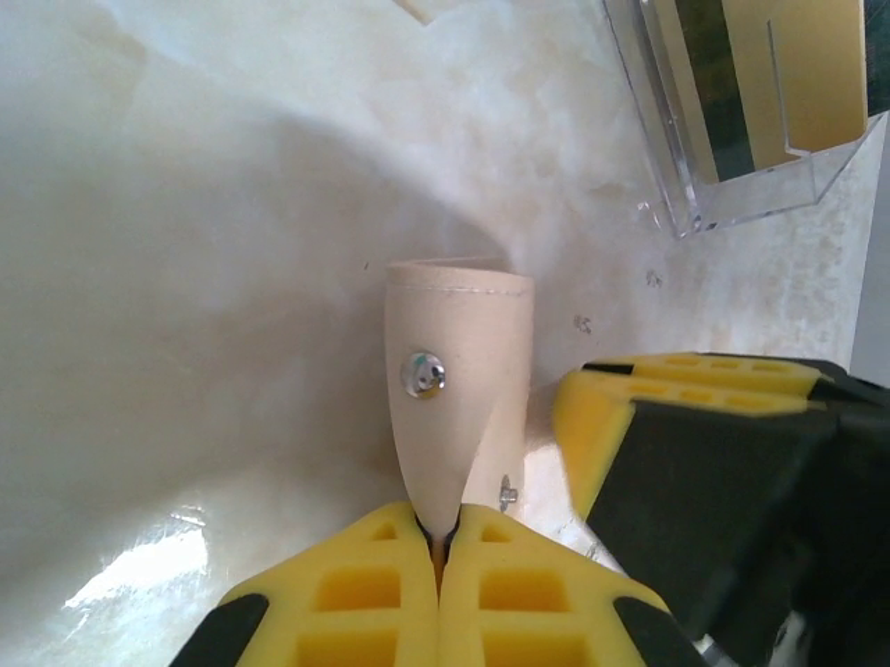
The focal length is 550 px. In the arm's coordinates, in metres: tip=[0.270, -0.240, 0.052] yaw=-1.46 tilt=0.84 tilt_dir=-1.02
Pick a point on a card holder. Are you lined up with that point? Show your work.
Card holder: pixel (458, 361)
Spot straight below the gripper: (316, 476)
Gap right in the image ≈ 0.008 m
Gap up in the image ≈ 0.028 m
Image right, in the arm's axes = (cos(yaw), sin(yaw)) = (cos(-1.46), sin(-1.46)) = (0.111, -0.994)
Image up, in the arm's axes = (-sin(yaw), cos(yaw)) = (0.994, 0.111)
Move = gap right × image right + gap up × image up = 0.008 × (0.111, -0.994) + 0.028 × (0.994, 0.111) = (0.029, -0.005) m
Goal = tip + move = (0.270, -0.240) + (0.029, -0.005) = (0.299, -0.245) m
Length of the move = √(0.029² + (-0.005)²) = 0.029 m
Lined up (within 0.02 m)? 0.029 ≥ 0.02, so no
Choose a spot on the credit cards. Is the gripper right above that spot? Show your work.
Credit cards: pixel (822, 64)
Spot straight below the gripper: (316, 476)
Gap right in the image ≈ 0.153 m
Gap up in the image ≈ 0.111 m
Image right, in the arm's axes = (cos(yaw), sin(yaw)) = (cos(-1.46), sin(-1.46)) = (0.111, -0.994)
Image up, in the arm's axes = (-sin(yaw), cos(yaw)) = (0.994, 0.111)
Move = gap right × image right + gap up × image up = 0.153 × (0.111, -0.994) + 0.111 × (0.994, 0.111) = (0.127, -0.140) m
Goal = tip + move = (0.270, -0.240) + (0.127, -0.140) = (0.397, -0.380) m
Length of the move = √(0.127² + (-0.140)²) = 0.189 m
Lined up (within 0.02 m)? 0.189 ≥ 0.02, so no
